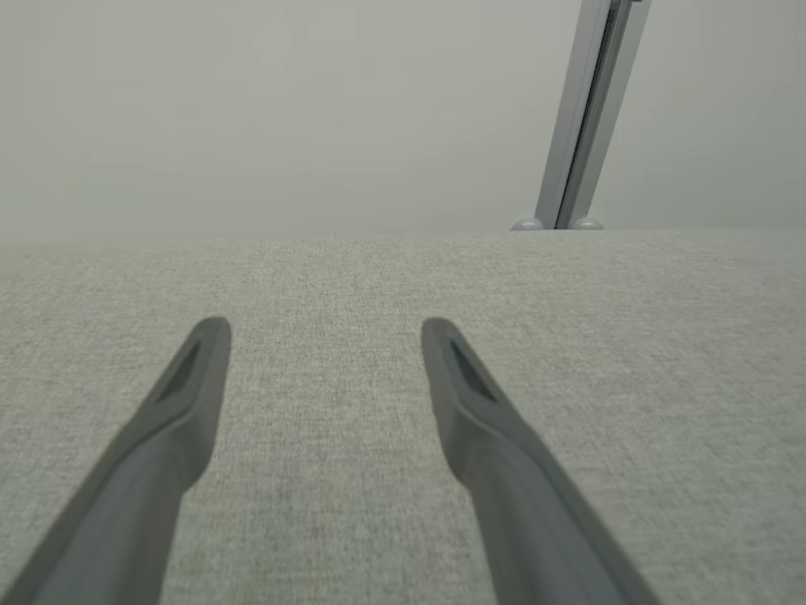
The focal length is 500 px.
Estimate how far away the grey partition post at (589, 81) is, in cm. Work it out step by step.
Physical size ≈ 6.5 cm
Opposite edges: (565, 75), (624, 90)
Size in the image = sqrt((624 - 565)^2 + (90 - 75)^2) = 61 px
Depth = focal length * physical size / size in the image = 500 * 6.5 / 61 = 53.3 cm
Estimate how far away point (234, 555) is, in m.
0.119
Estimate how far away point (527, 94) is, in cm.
51.0
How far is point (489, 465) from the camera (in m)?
0.071
